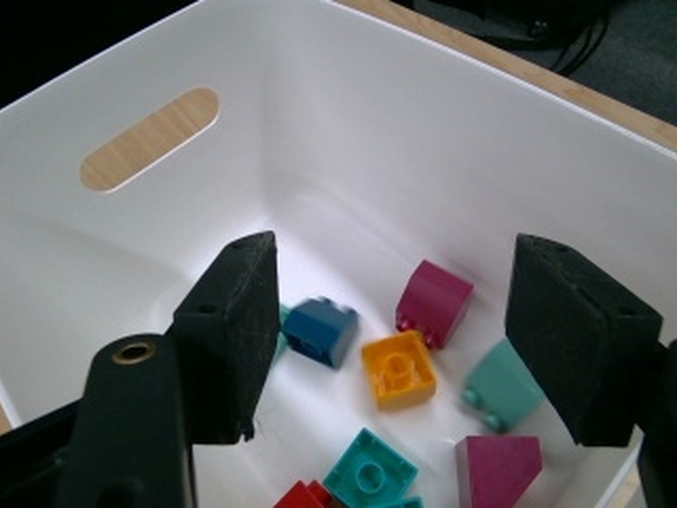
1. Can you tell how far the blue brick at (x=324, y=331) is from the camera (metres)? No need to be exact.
0.25 metres
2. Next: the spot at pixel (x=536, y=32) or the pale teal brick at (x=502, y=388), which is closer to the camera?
the pale teal brick at (x=502, y=388)
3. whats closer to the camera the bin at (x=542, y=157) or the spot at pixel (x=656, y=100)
the bin at (x=542, y=157)
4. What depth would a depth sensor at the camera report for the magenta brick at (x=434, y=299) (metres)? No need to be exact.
0.24 metres
